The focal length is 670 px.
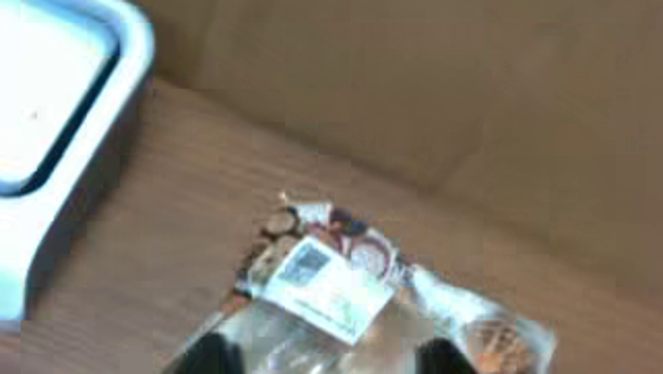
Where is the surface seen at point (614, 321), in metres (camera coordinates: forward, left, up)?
(0.365, -0.153, -0.072)

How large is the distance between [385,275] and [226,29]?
145 mm

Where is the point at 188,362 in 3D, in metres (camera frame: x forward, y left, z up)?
(0.085, 0.017, -0.021)

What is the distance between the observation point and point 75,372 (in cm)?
28.6

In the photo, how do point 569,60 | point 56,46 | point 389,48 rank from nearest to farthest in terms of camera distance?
point 56,46 < point 569,60 < point 389,48

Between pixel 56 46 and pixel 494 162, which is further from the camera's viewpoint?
pixel 494 162

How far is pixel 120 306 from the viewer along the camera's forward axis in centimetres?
30.4

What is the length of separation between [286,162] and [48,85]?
13.8 cm

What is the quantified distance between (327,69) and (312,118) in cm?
3.9

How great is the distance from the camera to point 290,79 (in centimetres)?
34.8

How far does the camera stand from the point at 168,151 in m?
0.349

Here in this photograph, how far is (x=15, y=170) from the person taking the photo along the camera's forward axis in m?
0.251

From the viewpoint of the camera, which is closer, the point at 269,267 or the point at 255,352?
the point at 255,352

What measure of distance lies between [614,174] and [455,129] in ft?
0.265

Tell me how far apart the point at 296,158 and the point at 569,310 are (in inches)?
6.59

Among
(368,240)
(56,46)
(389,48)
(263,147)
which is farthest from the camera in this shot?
(263,147)

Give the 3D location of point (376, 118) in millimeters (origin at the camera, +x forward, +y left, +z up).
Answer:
(350, -24, 36)

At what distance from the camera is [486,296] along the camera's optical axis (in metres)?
0.352

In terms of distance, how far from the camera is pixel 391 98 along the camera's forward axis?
13.16 inches

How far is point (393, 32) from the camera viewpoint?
0.991 ft

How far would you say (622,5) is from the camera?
25.5 centimetres

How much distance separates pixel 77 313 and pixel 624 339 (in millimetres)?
275

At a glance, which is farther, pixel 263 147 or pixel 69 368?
pixel 263 147
